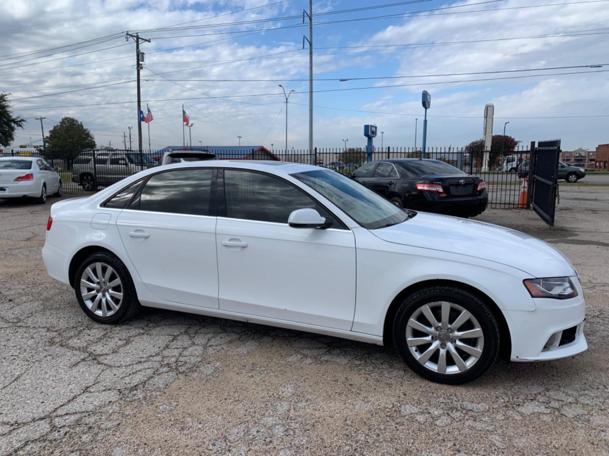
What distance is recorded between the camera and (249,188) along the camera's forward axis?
12.3ft

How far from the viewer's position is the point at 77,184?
1975 cm

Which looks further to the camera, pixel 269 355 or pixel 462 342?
pixel 269 355

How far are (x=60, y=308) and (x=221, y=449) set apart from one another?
10.4 ft

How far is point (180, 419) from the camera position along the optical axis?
275 cm

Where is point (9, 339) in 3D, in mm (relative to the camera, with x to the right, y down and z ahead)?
(-2639, 1001, 3924)

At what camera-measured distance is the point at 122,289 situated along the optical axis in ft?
13.4

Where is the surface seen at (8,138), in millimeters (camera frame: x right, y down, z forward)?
(-30288, -9201, 44906)

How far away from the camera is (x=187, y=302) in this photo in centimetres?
386

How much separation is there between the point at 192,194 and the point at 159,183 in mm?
428

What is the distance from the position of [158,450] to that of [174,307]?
164 cm

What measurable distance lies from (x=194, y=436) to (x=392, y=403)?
128 centimetres

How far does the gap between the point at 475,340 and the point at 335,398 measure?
3.40 feet

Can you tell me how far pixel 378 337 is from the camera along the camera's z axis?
10.6 ft

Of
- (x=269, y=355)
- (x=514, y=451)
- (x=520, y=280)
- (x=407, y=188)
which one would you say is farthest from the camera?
(x=407, y=188)

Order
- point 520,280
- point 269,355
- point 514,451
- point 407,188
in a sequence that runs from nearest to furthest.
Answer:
point 514,451 → point 520,280 → point 269,355 → point 407,188

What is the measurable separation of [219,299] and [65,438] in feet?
4.82

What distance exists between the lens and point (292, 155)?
1991cm

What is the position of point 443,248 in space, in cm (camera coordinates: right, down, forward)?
(97, 14, 305)

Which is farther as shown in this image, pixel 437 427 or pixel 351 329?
pixel 351 329

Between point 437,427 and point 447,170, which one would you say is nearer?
point 437,427

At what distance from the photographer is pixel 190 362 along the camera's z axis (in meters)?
3.51

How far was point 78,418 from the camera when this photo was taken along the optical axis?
2.76 meters
